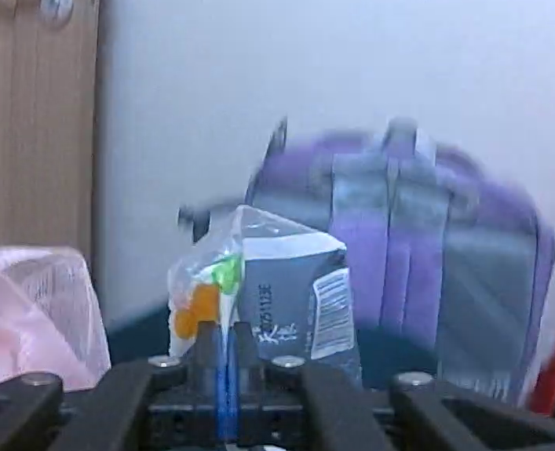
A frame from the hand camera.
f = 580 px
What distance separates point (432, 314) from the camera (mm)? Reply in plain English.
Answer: Point (432, 314) sits 487 mm from the camera.
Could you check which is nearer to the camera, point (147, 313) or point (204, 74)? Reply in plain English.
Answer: Point (147, 313) and point (204, 74) differ in depth, and the closer of them is point (147, 313).
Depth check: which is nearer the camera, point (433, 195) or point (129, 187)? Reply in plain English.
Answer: When point (433, 195) and point (129, 187) are compared by distance to the camera, the closer is point (433, 195).
